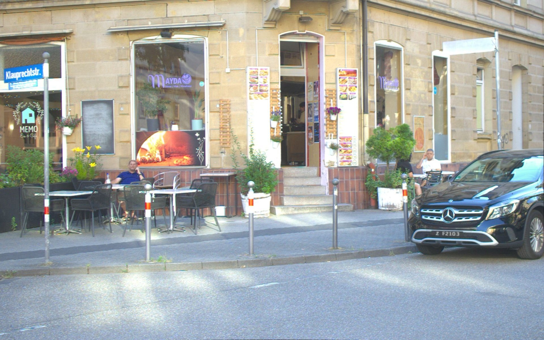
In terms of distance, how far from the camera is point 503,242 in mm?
12793

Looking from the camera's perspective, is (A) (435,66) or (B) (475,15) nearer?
(A) (435,66)

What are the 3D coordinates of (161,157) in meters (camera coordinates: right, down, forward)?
(-2.35, -0.19, 21.00)

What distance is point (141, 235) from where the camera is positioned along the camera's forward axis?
669 inches

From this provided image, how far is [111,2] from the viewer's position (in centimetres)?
2107

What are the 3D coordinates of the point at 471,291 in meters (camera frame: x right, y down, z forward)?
(2.20, 1.35, 10.60)

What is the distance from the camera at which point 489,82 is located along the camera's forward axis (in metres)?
27.5

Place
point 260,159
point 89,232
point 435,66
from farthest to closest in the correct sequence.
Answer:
point 435,66
point 260,159
point 89,232

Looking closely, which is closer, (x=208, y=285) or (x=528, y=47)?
(x=208, y=285)

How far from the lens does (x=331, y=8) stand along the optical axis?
68.2ft

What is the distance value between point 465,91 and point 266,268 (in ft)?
44.8

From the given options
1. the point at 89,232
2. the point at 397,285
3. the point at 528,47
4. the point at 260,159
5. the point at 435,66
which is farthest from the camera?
the point at 528,47

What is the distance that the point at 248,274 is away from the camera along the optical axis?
12559 millimetres

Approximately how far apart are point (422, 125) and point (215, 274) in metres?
11.9

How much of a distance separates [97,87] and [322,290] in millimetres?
11720

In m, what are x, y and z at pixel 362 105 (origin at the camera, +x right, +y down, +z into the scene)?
(2.00, -1.31, 20.98)

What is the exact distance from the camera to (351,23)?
67.9 feet

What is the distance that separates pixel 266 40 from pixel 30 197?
20.5ft

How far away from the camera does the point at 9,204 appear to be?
17.7 m

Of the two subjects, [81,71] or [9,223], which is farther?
[81,71]

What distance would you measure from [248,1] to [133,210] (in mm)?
4932

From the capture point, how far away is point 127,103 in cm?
2113

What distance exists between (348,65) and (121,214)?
582 cm
